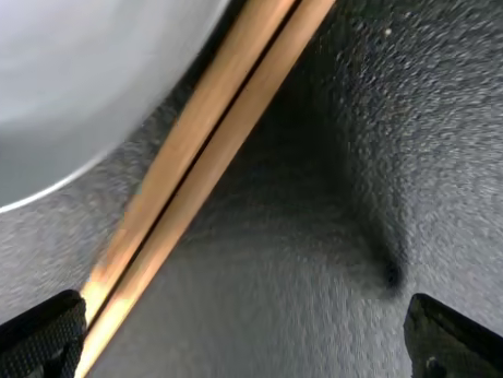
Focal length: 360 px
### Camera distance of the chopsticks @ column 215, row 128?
86 mm.

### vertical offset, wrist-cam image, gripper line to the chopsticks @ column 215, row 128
A correction of 47 mm up.

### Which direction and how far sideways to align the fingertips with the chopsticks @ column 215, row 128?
7 mm to the left or so.

